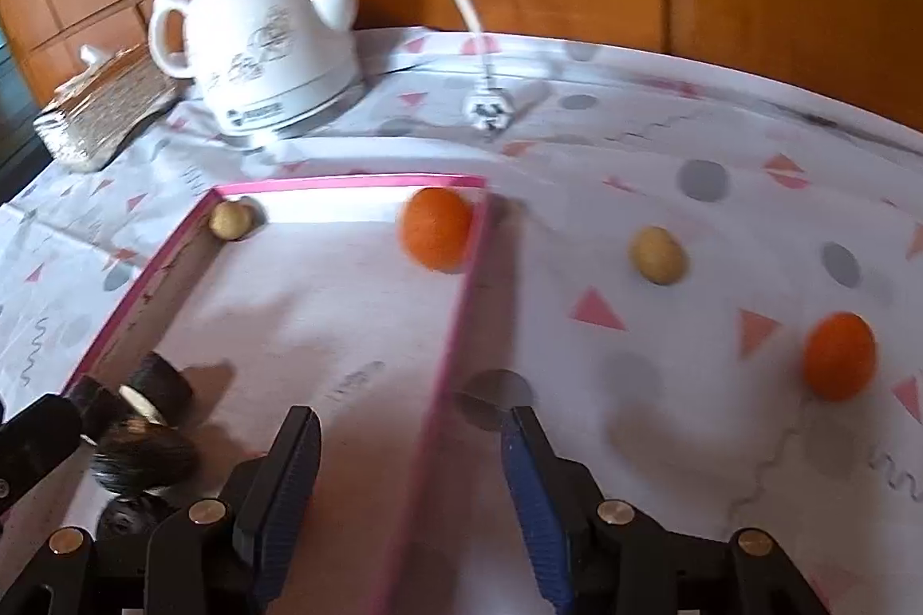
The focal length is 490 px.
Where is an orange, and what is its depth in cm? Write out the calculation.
Location: (435, 217)
Edge pixels: (424, 266), (443, 188)
Size in pixels = √((443 − 424)² + (266 − 188)²) = 80 px
True size ≈ 3.9 cm
Depth = focal length × true size / size in pixels = 490 × 3.9 / 80 = 23.9 cm
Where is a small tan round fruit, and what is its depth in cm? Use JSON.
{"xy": [657, 253], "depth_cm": 21.3}
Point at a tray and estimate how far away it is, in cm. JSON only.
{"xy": [311, 310], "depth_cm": 24.8}
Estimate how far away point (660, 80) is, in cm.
34.1
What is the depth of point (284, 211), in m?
0.304
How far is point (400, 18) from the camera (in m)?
0.454
